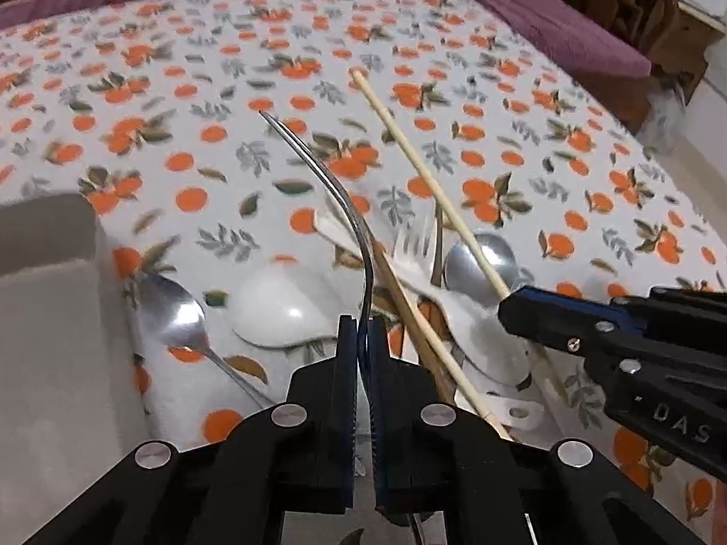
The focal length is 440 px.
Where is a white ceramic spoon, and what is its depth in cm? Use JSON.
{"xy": [278, 305], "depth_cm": 22.7}
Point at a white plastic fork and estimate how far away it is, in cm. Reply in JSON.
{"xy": [416, 248], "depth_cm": 26.9}
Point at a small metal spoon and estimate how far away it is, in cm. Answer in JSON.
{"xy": [174, 312], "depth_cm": 21.1}
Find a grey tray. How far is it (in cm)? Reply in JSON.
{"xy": [7, 305], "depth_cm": 18.8}
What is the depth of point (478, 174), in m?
0.329
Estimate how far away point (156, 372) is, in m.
0.189
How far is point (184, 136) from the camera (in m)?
0.310
